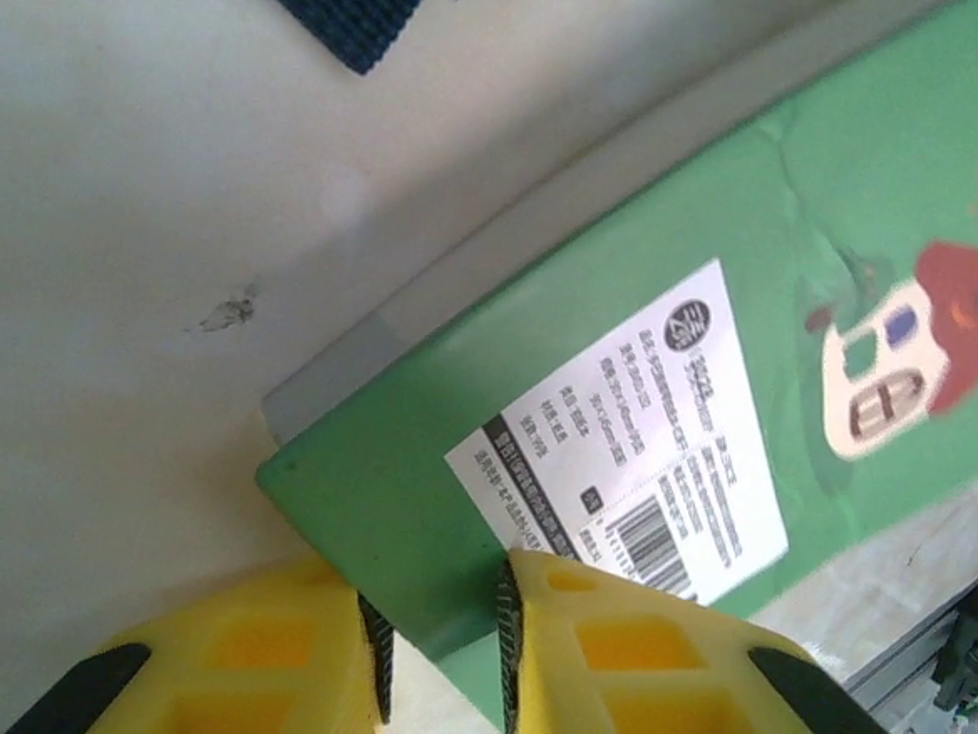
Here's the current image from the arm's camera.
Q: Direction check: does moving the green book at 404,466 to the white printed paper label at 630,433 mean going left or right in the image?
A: right
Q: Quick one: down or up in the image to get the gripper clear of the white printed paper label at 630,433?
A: down
